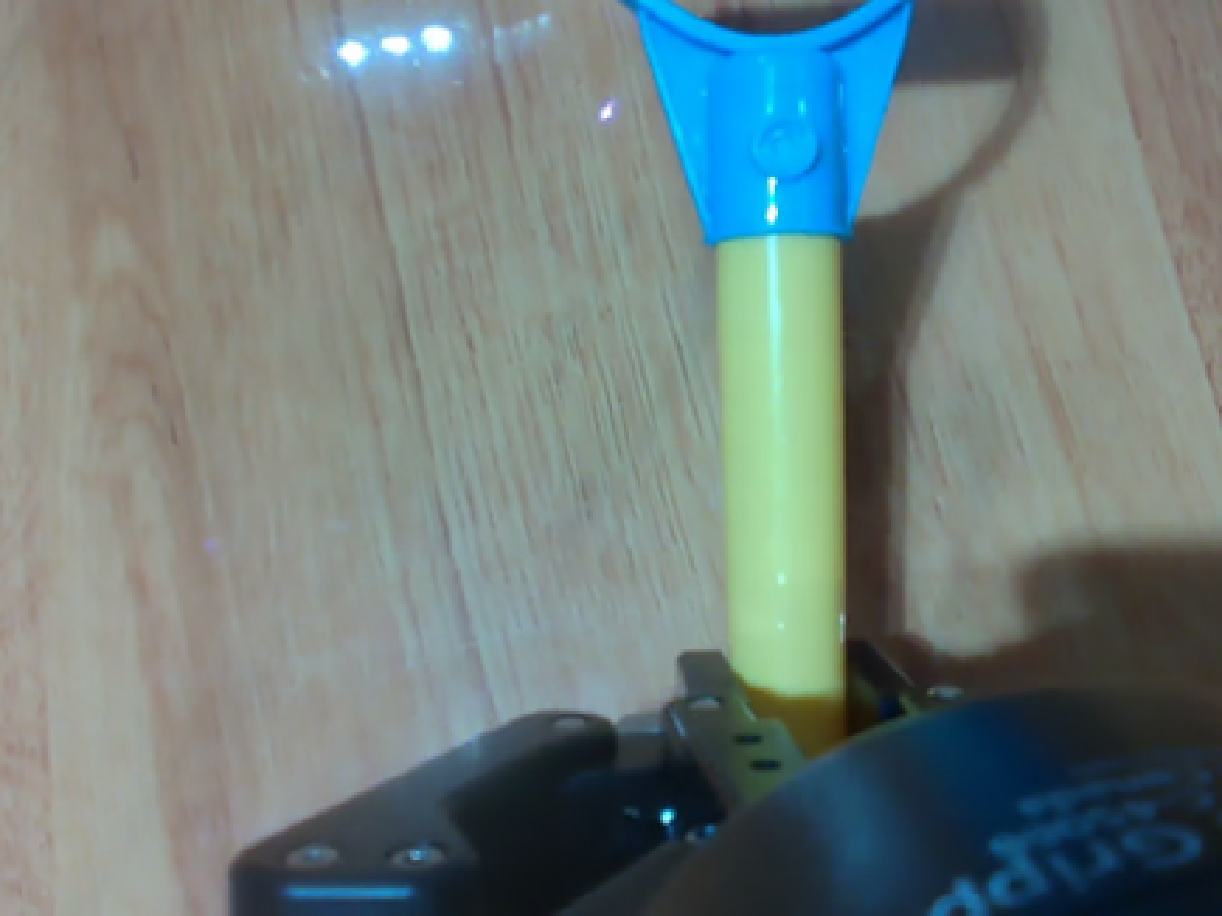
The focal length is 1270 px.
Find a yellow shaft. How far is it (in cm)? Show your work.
Position in the image: (776, 271)
Edges: (726, 497), (844, 494)
Span in the image = √((844 − 726)² + (497 − 494)²) = 118 px
True span ≈ 1.6 cm
Depth = focal length × true span ÷ span in the image = 1270 × 1.6 ÷ 118 = 17.2 cm
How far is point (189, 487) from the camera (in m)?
0.309
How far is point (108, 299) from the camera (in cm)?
32.4
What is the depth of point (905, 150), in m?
0.307
